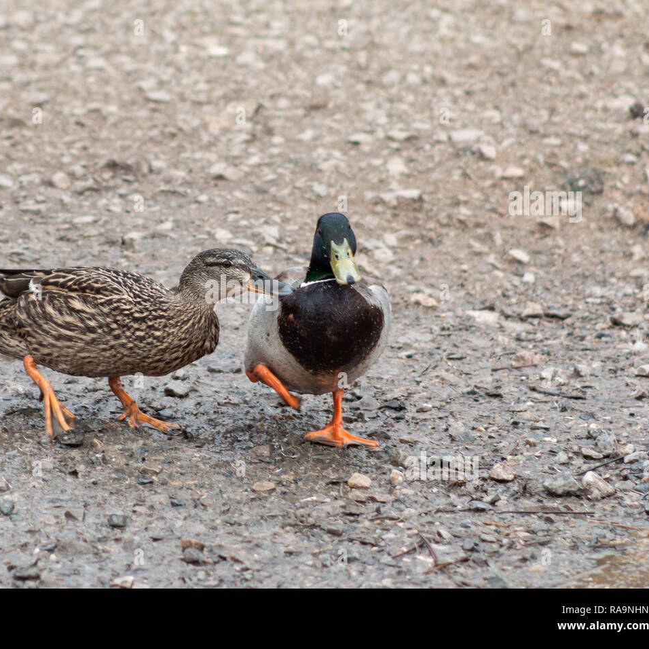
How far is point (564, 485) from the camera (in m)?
4.406
